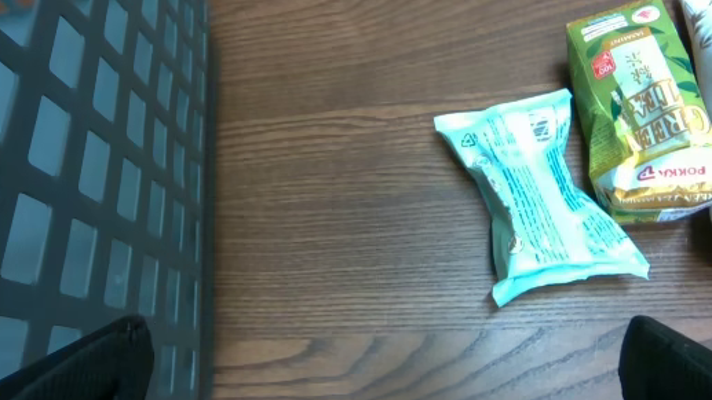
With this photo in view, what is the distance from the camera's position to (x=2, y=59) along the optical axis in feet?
0.447

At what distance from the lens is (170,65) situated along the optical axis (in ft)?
0.853

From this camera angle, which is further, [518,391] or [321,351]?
[321,351]

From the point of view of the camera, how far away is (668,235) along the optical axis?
0.842 feet

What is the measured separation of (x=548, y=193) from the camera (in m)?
0.248

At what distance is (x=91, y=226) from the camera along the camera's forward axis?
0.170 metres

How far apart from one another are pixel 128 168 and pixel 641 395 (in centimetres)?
20.1

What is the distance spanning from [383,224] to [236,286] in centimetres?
10.6

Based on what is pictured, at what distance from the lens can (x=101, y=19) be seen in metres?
0.192

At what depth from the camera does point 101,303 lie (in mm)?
169

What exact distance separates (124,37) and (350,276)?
7.12 inches

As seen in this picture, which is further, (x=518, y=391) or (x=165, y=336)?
(x=518, y=391)

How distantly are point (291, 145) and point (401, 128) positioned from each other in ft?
0.270

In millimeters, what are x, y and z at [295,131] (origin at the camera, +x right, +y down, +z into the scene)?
(-45, -52, 337)

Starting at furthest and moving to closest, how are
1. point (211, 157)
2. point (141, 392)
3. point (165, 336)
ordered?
point (211, 157) → point (165, 336) → point (141, 392)

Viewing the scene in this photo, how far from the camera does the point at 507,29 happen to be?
333 millimetres

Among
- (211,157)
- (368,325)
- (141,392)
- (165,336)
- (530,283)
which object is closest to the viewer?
(141,392)

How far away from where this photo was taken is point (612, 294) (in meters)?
0.252

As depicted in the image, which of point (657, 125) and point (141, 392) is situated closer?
point (141, 392)

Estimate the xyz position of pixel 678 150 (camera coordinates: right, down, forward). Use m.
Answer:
(0.164, -0.025, 0.218)

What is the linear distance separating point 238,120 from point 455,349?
0.755 feet

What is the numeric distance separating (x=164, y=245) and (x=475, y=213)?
7.17 inches

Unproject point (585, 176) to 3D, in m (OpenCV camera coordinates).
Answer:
(0.147, -0.015, 0.278)
